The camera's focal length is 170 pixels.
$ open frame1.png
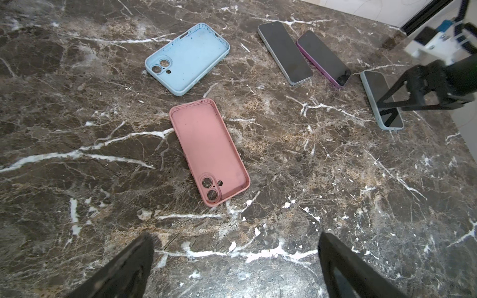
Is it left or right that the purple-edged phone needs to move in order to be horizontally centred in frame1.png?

Left.

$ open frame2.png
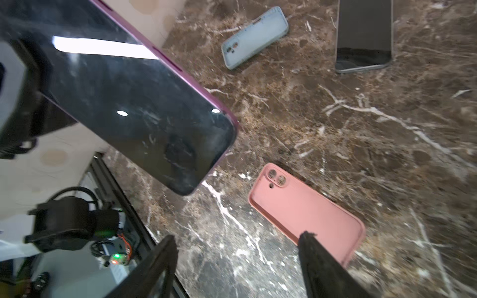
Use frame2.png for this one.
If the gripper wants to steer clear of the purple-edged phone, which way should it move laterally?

Right.

